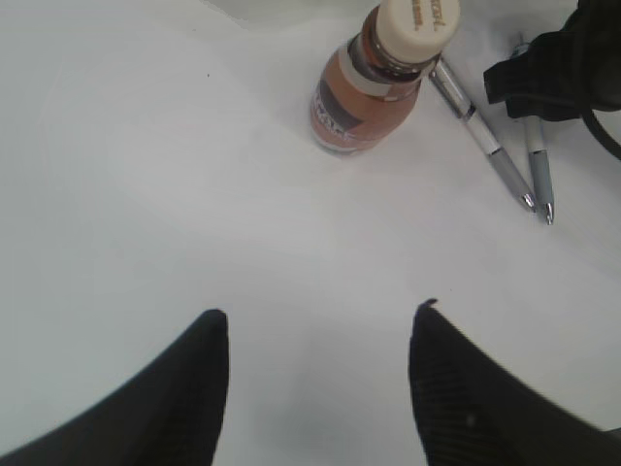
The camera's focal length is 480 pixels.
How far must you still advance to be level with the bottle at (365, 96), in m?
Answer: 0.153 m
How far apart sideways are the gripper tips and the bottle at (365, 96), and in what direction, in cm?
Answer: 2.5 cm right
